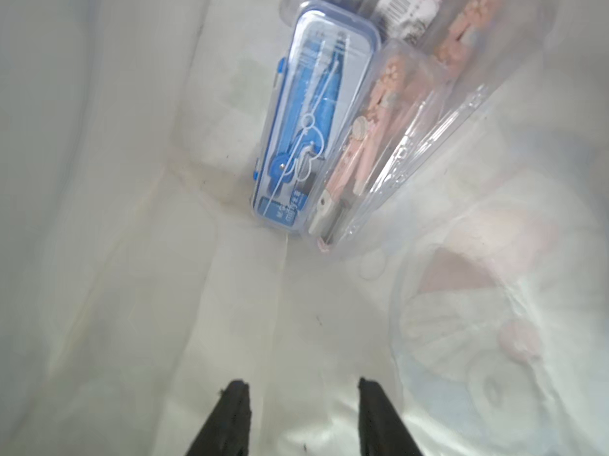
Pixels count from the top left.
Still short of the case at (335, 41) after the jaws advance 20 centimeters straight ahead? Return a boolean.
False

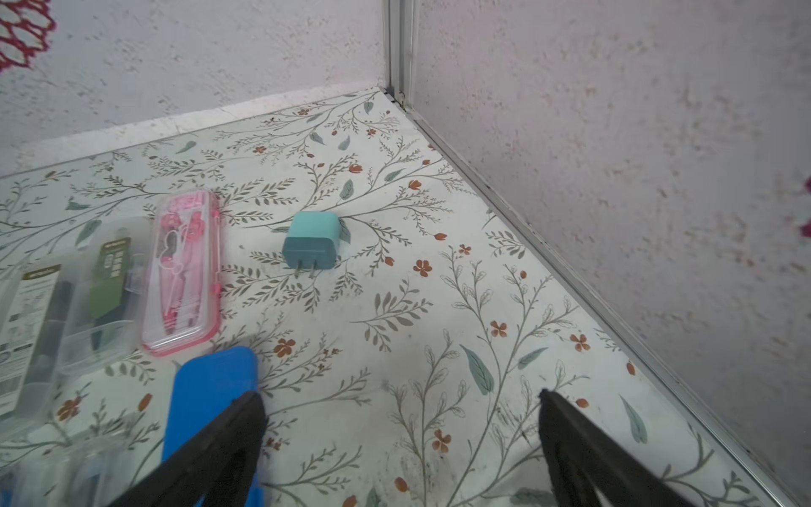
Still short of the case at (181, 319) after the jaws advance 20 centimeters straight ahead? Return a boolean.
False

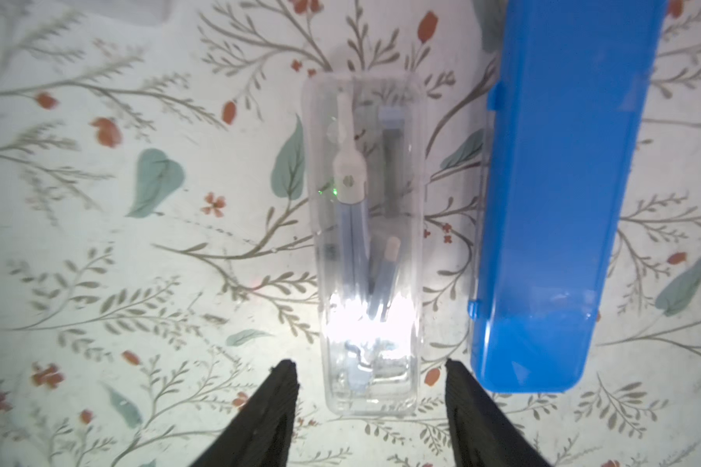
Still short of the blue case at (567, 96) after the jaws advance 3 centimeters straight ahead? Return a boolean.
True

